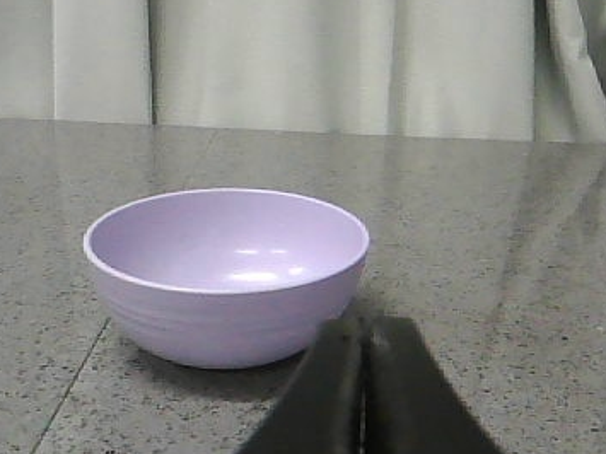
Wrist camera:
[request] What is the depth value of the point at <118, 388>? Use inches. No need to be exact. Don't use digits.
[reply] sixteen inches
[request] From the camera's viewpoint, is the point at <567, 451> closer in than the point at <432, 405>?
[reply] no
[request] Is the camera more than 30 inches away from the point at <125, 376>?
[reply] no
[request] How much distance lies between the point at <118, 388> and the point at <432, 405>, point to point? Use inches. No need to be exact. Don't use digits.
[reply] thirteen inches
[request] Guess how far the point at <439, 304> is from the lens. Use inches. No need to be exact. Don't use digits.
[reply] nineteen inches
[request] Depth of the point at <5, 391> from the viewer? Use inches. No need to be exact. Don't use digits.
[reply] fifteen inches
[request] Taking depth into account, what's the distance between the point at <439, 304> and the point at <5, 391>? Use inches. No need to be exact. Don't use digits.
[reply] nine inches
